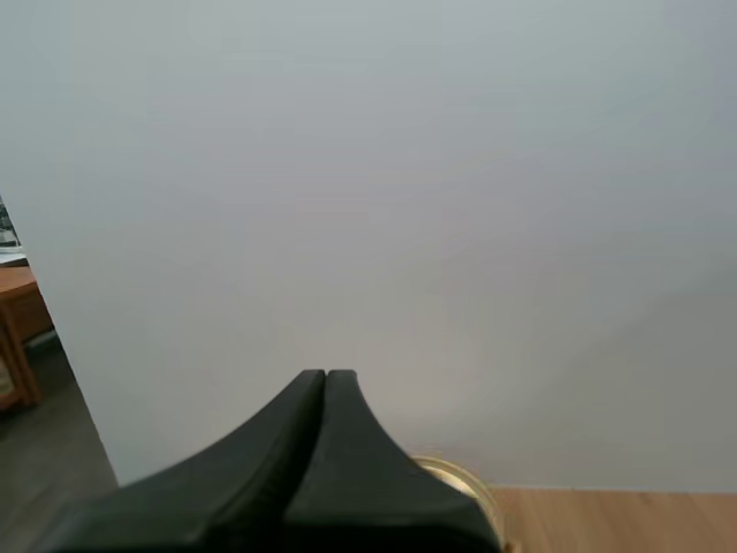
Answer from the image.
- Find the distance between the surface at (473, 363) and the camera. Report lengths in m. Return JSON.
- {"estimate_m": 0.479}
- Do you think the surface at (468, 235) or the surface at (171, 396) is closer to the camera? Return JSON.
- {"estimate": "surface at (468, 235)"}
- Estimate how far from the lens the surface at (159, 25) is. Report lengths in m. Return JSON.
- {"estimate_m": 0.391}
